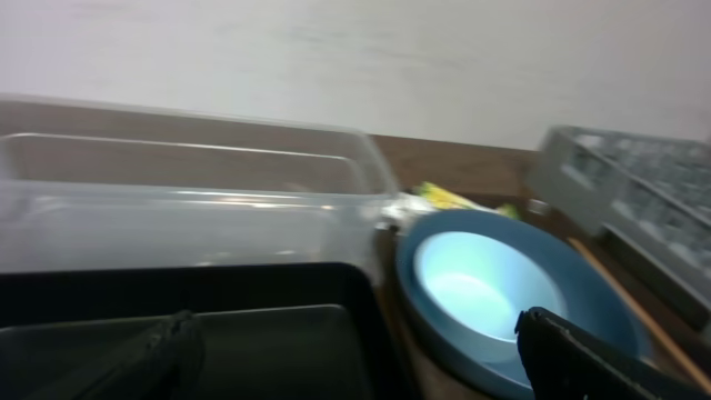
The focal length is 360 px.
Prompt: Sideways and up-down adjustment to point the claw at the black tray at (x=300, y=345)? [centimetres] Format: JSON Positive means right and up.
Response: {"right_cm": -4.3, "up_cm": -14.3}

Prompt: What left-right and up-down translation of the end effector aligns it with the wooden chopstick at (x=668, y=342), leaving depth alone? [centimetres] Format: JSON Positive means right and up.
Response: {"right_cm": 30.0, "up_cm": -20.3}

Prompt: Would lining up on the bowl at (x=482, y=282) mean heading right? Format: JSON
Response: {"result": true}

